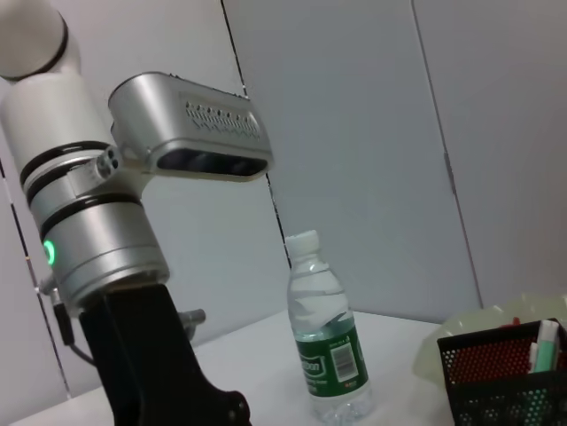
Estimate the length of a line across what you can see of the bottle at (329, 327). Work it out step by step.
Real size ≈ 5.8 cm
Edges: (294, 337), (354, 321)
Size in pixels = √((354 − 294)² + (337 − 321)²) = 62 px
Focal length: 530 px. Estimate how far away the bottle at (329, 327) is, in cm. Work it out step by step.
Distance = focal length × real size / size in pixels = 530 × 5.8 / 62 = 49.6 cm
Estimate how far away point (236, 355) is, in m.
0.780
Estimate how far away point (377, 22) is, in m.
0.649
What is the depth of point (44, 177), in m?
0.306
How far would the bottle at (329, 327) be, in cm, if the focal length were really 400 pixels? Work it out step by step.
Distance = focal length × real size / size in pixels = 400 × 5.8 / 62 = 37.4 cm
